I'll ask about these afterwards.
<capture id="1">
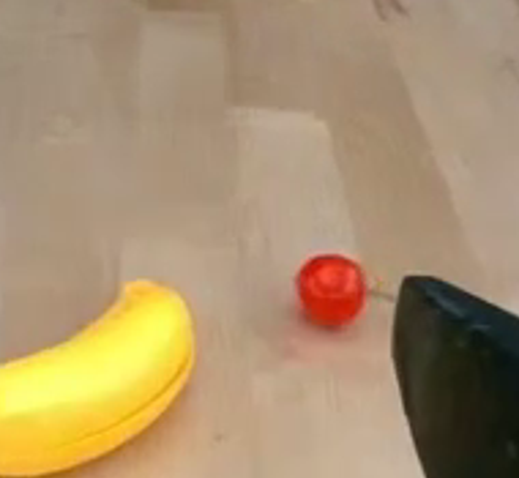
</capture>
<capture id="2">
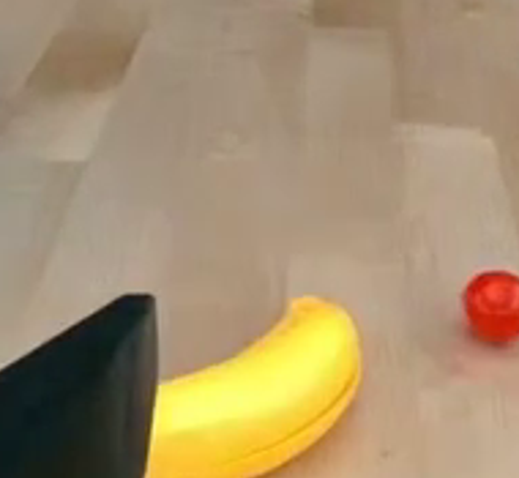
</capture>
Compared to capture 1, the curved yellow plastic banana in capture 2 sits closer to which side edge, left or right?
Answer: right
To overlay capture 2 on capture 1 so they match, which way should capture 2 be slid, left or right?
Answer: left
